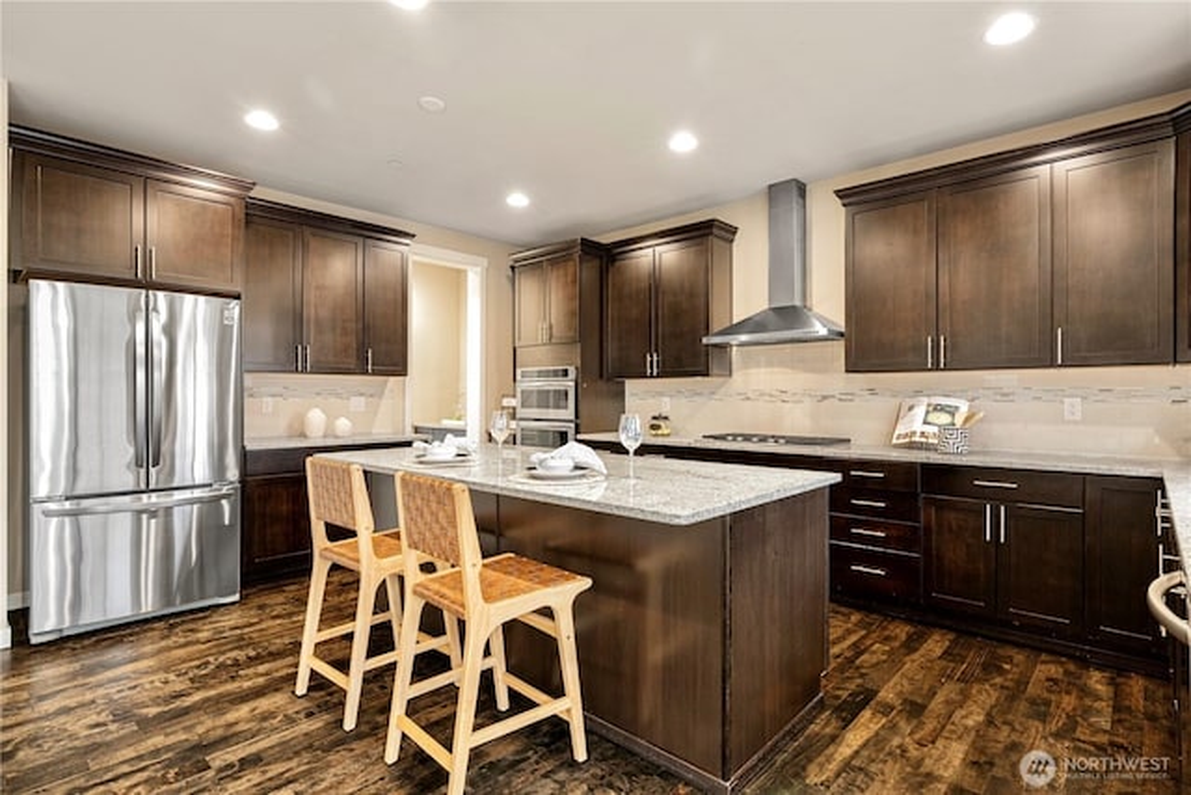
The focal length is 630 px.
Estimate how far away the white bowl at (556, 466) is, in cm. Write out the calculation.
Endpoints: (535, 465), (576, 465)
Physical size: about 14.5 cm
Apparent size = 576 - 535 = 41 px
Distance from the camera = focal length * physical size / apparent size = 630 * 14.5 / 41 = 222.8 cm
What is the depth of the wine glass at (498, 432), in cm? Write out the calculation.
Endpoints: (506, 412), (496, 452)
Physical size: about 18.2 cm
Apparent size = sqrt((506 - 496)^2 + (452 - 412)^2) = 41 px
Distance from the camera = focal length * physical size / apparent size = 630 * 18.2 / 41 = 279.7 cm
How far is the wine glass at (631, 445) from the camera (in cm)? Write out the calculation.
Endpoints: (623, 414), (634, 478)
Physical size: about 24.3 cm
Apparent size = sqrt((634 - 623)^2 + (478 - 414)^2) = 65 px
Distance from the camera = focal length * physical size / apparent size = 630 * 24.3 / 65 = 235.5 cm
